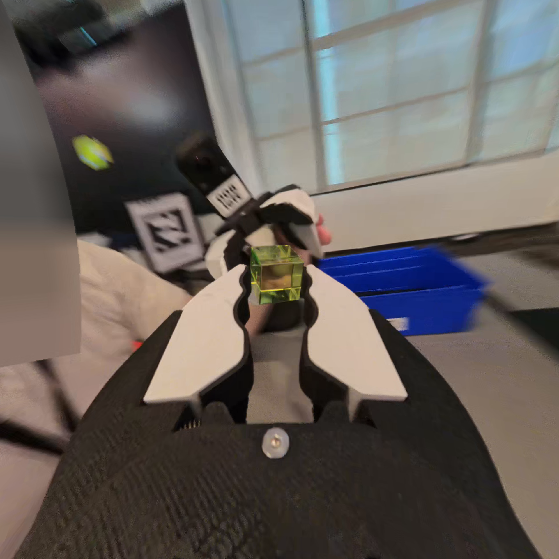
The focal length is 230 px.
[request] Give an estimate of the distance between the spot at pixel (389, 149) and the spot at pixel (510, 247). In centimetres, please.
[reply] Approx. 154.4 cm.
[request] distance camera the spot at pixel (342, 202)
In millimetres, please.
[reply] Approx. 2727 mm.
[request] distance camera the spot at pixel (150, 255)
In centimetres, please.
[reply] Approx. 87.0 cm.
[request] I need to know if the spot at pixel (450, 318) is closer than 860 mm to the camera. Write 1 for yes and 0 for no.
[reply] 1
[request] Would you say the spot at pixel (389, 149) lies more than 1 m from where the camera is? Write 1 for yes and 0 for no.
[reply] 1
